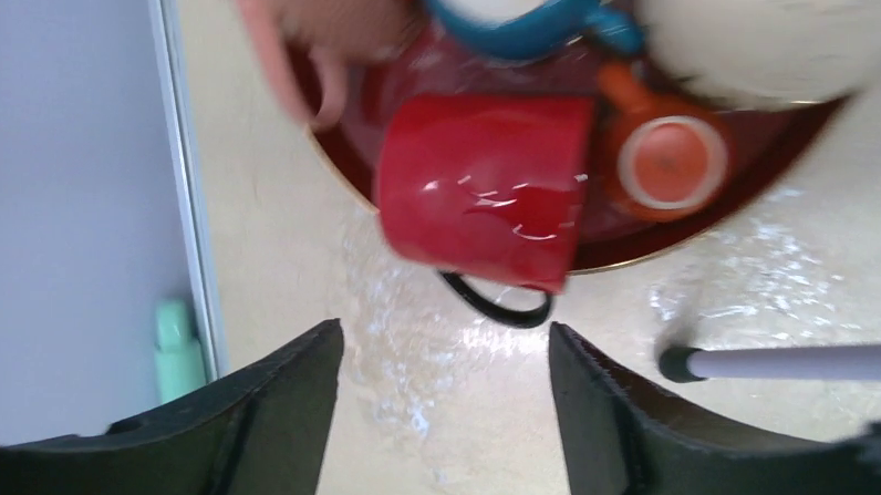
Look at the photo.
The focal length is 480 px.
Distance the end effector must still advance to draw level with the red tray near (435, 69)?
17 centimetres
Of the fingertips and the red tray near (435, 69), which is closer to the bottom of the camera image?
the fingertips
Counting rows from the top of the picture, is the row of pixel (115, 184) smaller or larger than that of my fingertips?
smaller
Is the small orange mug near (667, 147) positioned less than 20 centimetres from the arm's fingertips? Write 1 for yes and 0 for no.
1
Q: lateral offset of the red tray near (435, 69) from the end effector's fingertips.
left: 1 centimetre
